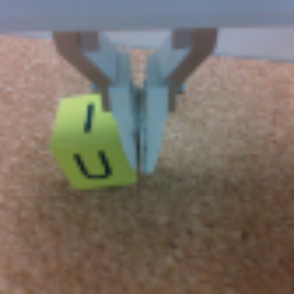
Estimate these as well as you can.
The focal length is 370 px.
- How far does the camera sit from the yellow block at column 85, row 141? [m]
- Approximately 0.163 m
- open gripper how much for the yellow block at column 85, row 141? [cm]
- Approximately 2.9 cm
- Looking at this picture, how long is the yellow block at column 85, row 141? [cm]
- Approximately 4.5 cm
